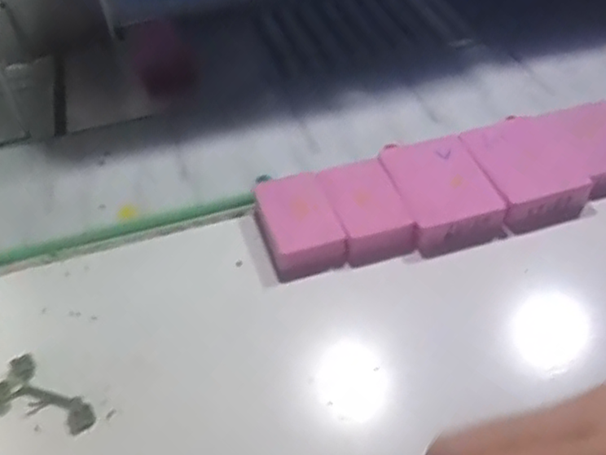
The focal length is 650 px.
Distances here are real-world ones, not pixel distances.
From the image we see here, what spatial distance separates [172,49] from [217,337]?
293mm

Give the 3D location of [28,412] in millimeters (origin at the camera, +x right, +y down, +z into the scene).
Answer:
(-147, 99, 346)

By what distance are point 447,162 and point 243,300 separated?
0.17 m

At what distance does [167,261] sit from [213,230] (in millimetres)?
39

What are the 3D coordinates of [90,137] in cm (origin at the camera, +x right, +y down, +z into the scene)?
(-16.7, -7.1, 50.9)

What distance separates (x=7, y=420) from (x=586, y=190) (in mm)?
366

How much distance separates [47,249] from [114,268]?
0.05 meters

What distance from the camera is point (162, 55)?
55.2 cm

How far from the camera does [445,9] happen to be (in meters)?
0.62

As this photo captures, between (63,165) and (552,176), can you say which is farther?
(63,165)

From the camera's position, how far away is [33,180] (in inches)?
18.33

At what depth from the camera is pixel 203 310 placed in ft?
1.29

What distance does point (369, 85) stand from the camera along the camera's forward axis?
1.720ft

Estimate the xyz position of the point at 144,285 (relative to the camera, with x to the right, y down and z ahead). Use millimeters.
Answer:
(-99, 36, 404)

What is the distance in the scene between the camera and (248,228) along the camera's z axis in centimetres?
43.2

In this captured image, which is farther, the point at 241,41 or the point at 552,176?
the point at 241,41

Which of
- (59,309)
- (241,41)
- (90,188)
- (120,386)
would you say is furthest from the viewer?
(241,41)

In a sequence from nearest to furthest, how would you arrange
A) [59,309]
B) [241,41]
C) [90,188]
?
[59,309] → [90,188] → [241,41]

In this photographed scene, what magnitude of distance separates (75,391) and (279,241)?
0.15m

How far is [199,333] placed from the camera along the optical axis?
1.251 feet

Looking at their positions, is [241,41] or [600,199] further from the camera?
[241,41]

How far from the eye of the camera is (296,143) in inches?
18.95

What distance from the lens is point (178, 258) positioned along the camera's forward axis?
1.377ft
